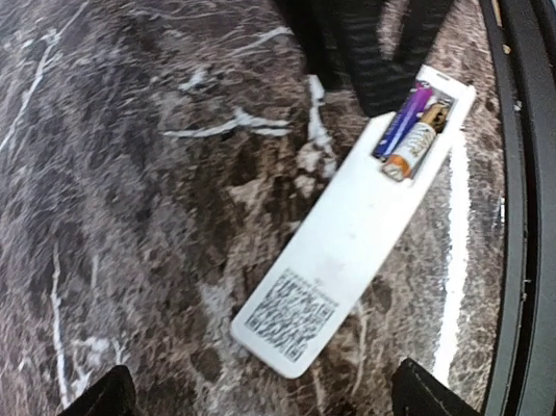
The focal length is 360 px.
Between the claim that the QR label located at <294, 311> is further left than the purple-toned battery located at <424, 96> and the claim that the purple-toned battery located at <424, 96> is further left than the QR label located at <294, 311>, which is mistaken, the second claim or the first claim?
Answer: the second claim
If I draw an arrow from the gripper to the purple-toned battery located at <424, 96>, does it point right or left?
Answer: right
